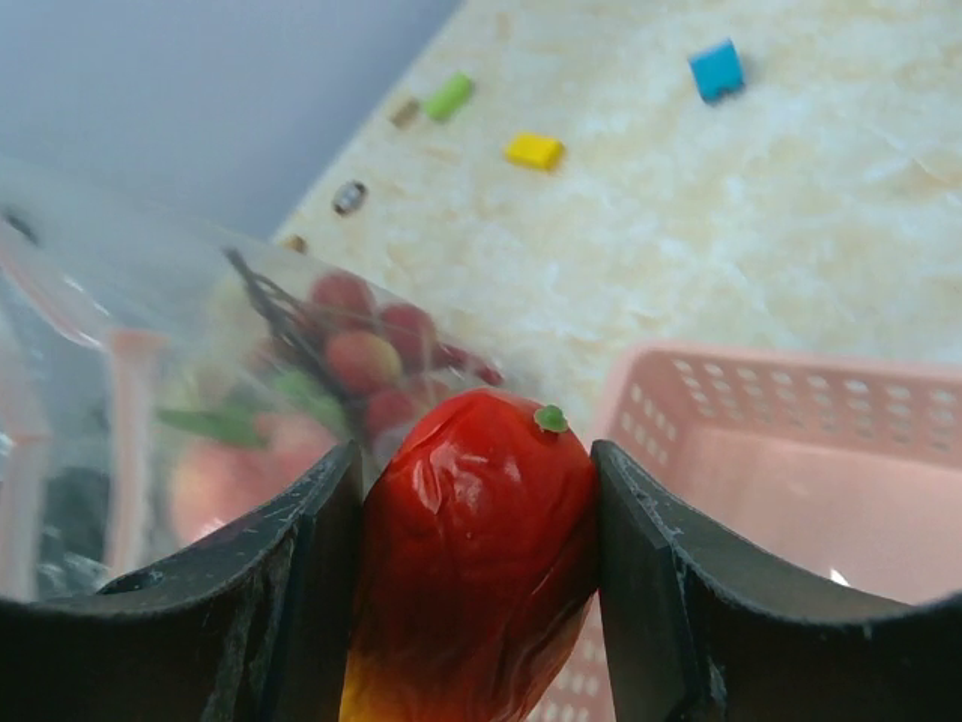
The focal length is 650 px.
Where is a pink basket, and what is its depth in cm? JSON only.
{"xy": [926, 480], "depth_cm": 29.6}
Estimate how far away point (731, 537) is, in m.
0.091
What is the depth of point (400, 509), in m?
0.120
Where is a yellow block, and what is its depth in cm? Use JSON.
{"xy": [537, 151], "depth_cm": 53.2}
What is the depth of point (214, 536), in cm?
9.1
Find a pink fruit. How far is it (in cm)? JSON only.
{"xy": [364, 361], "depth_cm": 33.9}
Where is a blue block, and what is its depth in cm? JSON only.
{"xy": [717, 68], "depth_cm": 46.0}
